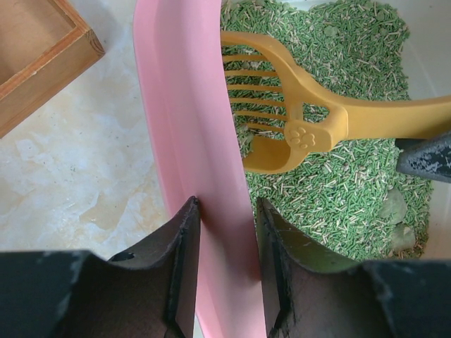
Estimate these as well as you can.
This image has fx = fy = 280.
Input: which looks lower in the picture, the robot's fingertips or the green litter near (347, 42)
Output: In the picture, the robot's fingertips appear lower than the green litter near (347, 42).
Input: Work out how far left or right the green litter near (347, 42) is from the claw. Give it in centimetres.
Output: Something like 11.3 centimetres to the right.
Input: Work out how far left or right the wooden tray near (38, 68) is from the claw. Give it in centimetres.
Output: Something like 12.6 centimetres to the left.
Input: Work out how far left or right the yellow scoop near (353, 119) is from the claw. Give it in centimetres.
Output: Something like 6.4 centimetres to the right.
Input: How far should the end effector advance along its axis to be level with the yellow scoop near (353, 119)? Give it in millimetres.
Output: Estimated 32 millimetres.
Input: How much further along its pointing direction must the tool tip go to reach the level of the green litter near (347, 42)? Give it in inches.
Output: Roughly 7.4 inches.
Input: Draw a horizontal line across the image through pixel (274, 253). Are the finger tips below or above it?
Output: In the image, the finger tips are above pixel (274, 253).
